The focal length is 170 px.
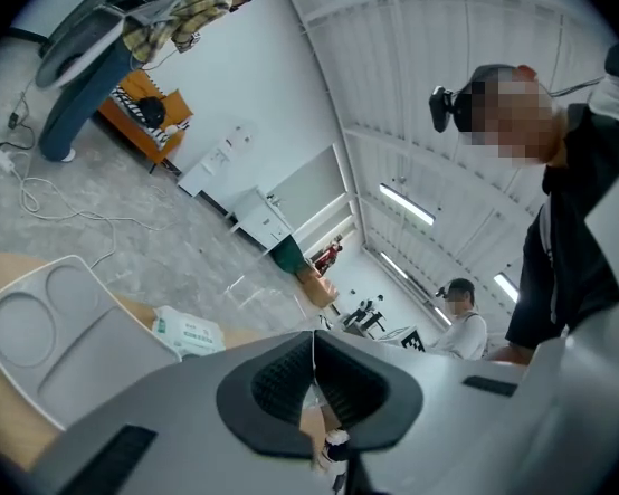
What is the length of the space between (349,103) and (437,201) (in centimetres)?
226.2

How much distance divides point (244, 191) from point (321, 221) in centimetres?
231.5

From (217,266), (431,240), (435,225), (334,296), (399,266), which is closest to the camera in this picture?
(217,266)

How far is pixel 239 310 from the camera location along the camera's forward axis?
1398mm

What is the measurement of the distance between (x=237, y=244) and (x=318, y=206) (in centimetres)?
245.8

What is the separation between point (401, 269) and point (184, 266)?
5345 mm

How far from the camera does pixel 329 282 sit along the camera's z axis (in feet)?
15.829

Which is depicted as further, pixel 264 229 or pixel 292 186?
pixel 292 186

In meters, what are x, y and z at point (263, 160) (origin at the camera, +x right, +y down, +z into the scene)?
(-0.782, -1.471, 2.624)

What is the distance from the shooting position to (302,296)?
3.703 metres

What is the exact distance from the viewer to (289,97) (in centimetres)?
211.2

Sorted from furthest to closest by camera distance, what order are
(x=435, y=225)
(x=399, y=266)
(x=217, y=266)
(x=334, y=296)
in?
(x=399, y=266), (x=334, y=296), (x=435, y=225), (x=217, y=266)

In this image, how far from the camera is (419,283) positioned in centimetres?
466.9

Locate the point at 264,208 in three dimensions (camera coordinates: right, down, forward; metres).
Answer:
(-0.744, -0.646, 2.696)

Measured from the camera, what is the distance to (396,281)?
16.346 feet

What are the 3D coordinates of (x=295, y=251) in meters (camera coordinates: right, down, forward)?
(-0.311, 0.098, 3.724)

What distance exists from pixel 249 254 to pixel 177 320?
2.511 meters

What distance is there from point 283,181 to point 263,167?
1.890ft

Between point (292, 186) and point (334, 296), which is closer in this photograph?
point (292, 186)

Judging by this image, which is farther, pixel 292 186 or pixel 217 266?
pixel 292 186

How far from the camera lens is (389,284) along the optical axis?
504.3cm

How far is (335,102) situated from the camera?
2358mm

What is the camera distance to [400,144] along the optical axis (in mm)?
2072
